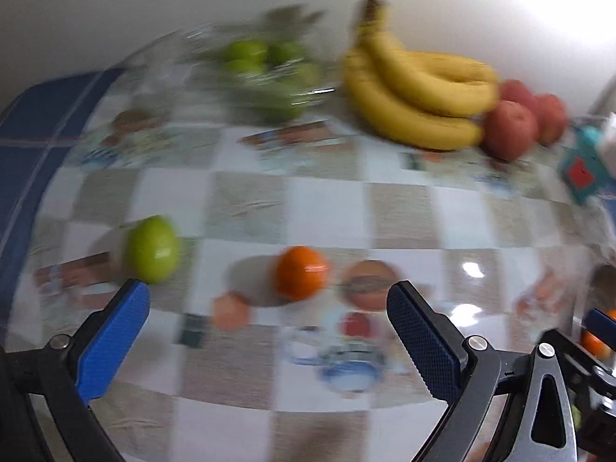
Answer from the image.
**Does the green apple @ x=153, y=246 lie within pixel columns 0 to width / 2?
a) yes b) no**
a

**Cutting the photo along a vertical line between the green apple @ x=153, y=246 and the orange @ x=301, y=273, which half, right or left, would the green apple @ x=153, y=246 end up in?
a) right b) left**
b

